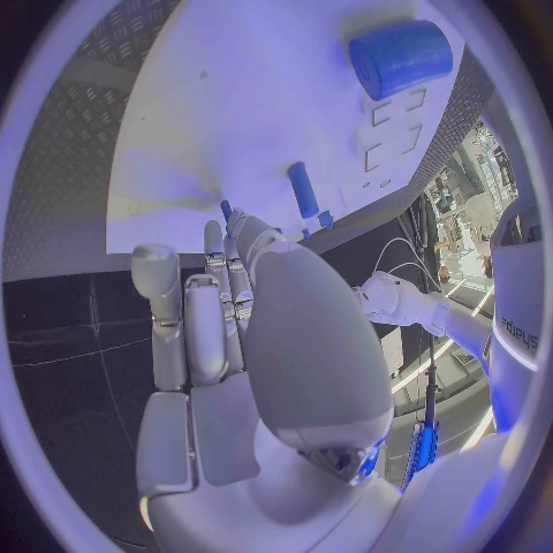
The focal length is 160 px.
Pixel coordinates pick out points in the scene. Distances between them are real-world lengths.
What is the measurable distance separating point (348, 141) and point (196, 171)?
14.0 centimetres

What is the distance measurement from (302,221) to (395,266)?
712mm

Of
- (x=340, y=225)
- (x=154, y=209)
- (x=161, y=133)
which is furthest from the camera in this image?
(x=340, y=225)

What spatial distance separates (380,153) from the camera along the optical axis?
117 mm

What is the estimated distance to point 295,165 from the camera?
124 millimetres

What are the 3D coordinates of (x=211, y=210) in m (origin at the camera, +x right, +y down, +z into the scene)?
(-0.066, -0.058, 0.158)

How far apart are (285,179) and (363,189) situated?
0.523ft

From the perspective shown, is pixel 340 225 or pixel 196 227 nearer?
pixel 196 227

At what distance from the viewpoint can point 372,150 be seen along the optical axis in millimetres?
111

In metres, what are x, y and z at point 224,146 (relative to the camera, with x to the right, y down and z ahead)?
(-0.033, -0.073, 0.093)

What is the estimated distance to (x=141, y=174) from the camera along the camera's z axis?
3.12 inches

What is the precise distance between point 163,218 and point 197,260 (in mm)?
151

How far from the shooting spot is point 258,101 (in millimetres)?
71

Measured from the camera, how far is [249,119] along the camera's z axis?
3.14 inches

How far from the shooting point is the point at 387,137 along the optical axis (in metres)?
0.099

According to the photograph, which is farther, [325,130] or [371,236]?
[371,236]

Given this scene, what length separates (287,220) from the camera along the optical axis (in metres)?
0.262

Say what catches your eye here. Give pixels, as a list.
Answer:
- cylinder (400,59)
